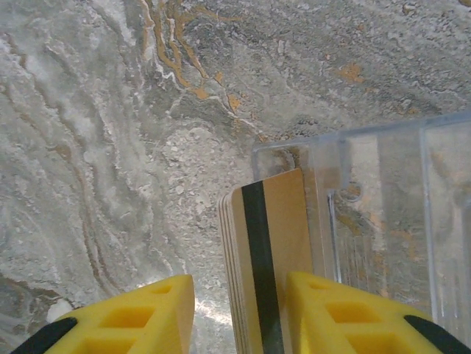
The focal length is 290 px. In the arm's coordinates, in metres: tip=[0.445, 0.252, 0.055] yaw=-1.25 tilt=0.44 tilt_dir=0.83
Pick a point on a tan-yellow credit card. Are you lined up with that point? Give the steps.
Tan-yellow credit card: at (262, 215)
Where the gripper would land: (239, 286)
Offset right in the picture ≈ 0.007 m
Offset up in the picture ≈ 0.023 m
Picture right, in the arm's axes = (cos(yaw), sin(yaw)) = (cos(-1.25), sin(-1.25)) = (0.315, -0.949)
Picture up, in the arm's axes = (-sin(yaw), cos(yaw)) = (0.949, 0.315)
Move = offset right * picture right + offset up * picture up = 0.007 * (0.315, -0.949) + 0.023 * (0.949, 0.315) = (0.024, 0.001) m
New position = tip + move = (0.445, 0.252) + (0.024, 0.001) = (0.469, 0.253) m
Distance to move = sqrt(0.024^2 + 0.001^2) = 0.024 m
Lined up (within 0.02 m)? 0.024 >= 0.02, so no
